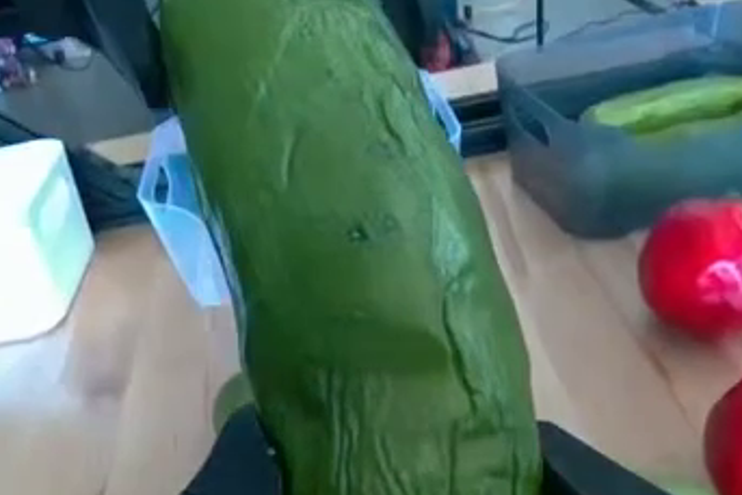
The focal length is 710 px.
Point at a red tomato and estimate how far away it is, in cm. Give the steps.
Position in the image: (717, 258)
Opposite edges: (717, 202), (717, 336)
Apparent span = 336 - 202 = 134 px
True span ~ 6.5 cm
Distance = focal length * true span / apparent span = 710 * 6.5 / 134 = 34.4 cm
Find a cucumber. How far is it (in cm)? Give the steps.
Position in the image: (381, 340)
Opposite edges: (245, 366), (511, 306)
Apparent span = sqrt((511 - 245)**2 + (366 - 306)**2) = 273 px
True span ~ 3.4 cm
Distance = focal length * true span / apparent span = 710 * 3.4 / 273 = 8.8 cm
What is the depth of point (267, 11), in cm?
9.6
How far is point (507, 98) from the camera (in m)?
0.490
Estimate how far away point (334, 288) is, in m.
0.084
